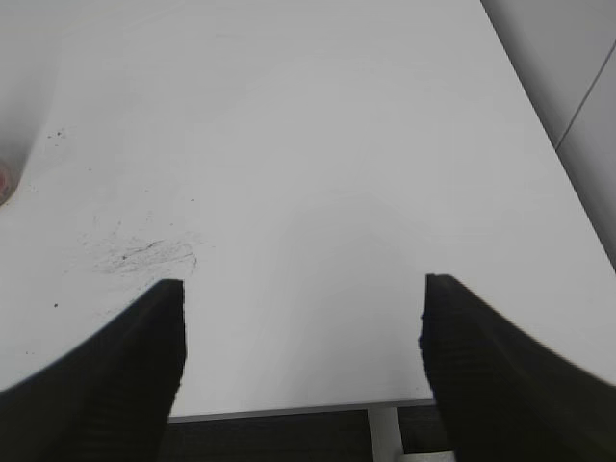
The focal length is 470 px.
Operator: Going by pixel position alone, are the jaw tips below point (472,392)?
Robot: no
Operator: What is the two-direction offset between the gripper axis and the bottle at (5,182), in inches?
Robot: 10.7 left, 3.3 down
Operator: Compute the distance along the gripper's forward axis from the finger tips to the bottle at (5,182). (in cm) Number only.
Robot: 31.9
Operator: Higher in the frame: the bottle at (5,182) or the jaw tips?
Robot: the bottle at (5,182)
